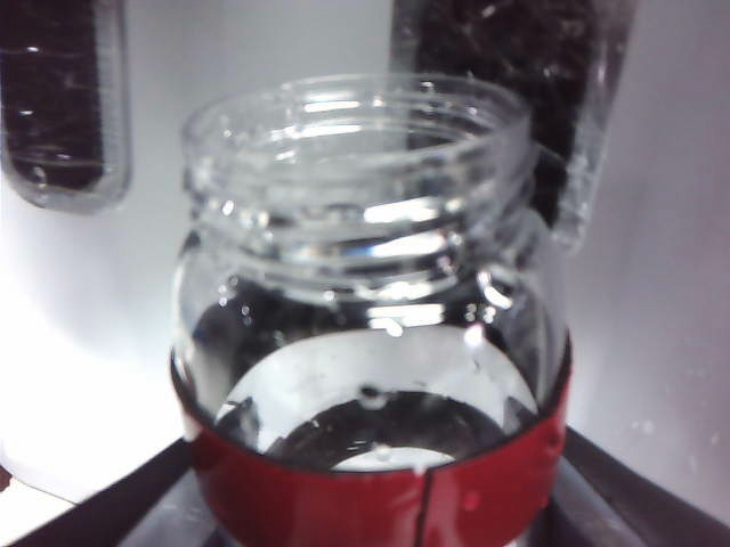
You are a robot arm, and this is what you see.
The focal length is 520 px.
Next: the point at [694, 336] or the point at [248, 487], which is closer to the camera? the point at [248, 487]
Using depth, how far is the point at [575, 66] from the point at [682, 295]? 56 mm
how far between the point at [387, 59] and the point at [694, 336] 92 mm
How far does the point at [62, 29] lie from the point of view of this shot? 118 mm
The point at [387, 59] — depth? 114 mm
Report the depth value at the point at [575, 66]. 101 mm
